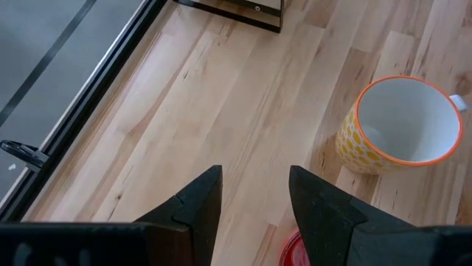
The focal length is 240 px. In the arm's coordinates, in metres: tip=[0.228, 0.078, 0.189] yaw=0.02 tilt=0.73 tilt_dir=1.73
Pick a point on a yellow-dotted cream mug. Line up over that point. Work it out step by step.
Yellow-dotted cream mug: at (400, 131)
Where the gripper would land: (266, 208)
Offset right in the picture ≈ 0.157 m
Offset up in the picture ≈ 0.079 m
Picture right, in the arm's axes = (cos(yaw), sin(yaw)) = (cos(0.02), sin(0.02)) = (1.000, 0.020)
Picture up, in the arm's axes = (-sin(yaw), cos(yaw)) = (-0.020, 1.000)
Move = offset right × picture right + offset up × picture up = 0.157 × (1.000, 0.020) + 0.079 × (-0.020, 1.000) = (0.155, 0.082) m
Target = tip + move = (0.228, 0.078) + (0.155, 0.082) = (0.383, 0.160) m
Distance to move = √(0.155² + 0.082²) = 0.175 m
Lined up already (within 0.02 m)? 0.175 ≥ 0.02, so no
